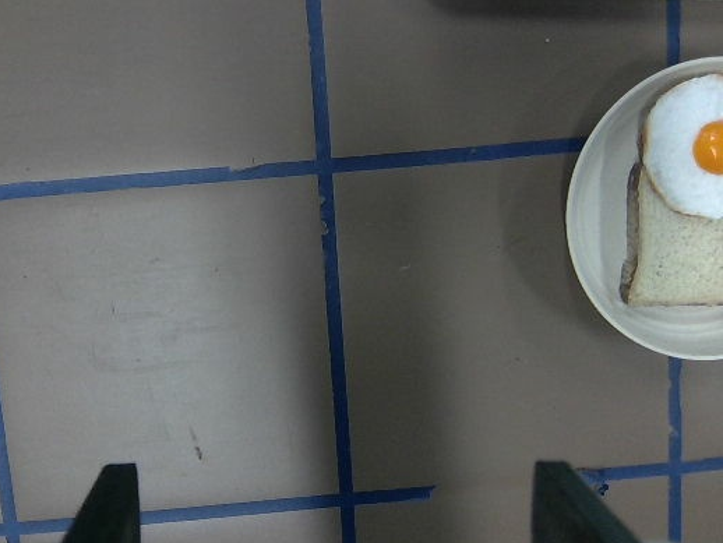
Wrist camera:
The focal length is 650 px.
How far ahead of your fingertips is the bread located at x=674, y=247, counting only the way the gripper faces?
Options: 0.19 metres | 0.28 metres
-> 0.28 metres
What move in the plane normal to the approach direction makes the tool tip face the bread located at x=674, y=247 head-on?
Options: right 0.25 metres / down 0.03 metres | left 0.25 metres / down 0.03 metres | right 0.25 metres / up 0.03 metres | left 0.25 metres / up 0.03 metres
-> right 0.25 metres / up 0.03 metres
